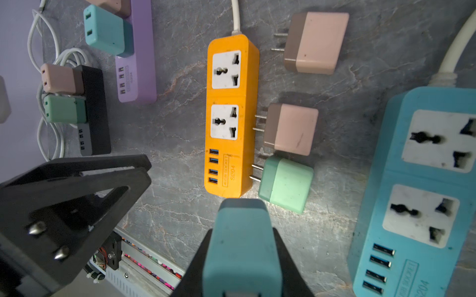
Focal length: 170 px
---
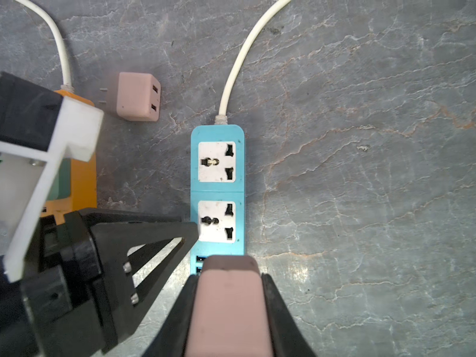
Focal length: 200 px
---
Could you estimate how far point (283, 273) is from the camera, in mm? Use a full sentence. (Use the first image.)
Looking through the camera, point (283, 273) is about 63 millimeters away.
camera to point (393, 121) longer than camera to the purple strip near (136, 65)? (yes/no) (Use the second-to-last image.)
No
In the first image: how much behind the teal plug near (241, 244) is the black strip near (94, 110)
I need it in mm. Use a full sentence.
The distance from the camera to the black strip near (94, 110) exceeds that to the teal plug near (241, 244) by 255 millimeters.
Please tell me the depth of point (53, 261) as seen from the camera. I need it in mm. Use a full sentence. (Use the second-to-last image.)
By my estimate, point (53, 261) is 110 millimeters from the camera.
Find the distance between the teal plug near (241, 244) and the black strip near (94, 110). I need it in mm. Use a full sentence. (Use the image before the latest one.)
Going straight from the teal plug near (241, 244) to the black strip near (94, 110) covers 388 millimeters.
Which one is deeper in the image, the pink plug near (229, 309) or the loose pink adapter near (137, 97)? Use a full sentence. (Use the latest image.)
Of the loose pink adapter near (137, 97) and the pink plug near (229, 309), the camera is farther from the loose pink adapter.
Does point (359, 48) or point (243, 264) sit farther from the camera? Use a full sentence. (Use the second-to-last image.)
Between point (359, 48) and point (243, 264), the greater distance from the camera belongs to point (359, 48).
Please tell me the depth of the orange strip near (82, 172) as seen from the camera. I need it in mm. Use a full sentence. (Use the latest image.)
The orange strip near (82, 172) appears at a camera distance of 201 millimeters.
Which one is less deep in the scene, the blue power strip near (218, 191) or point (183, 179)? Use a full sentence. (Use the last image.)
The nearer to the camera, of the blue power strip near (218, 191) and point (183, 179), is the blue power strip near (218, 191).
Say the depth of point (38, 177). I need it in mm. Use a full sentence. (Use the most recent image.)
Point (38, 177) lies at roughly 98 millimeters from the camera.
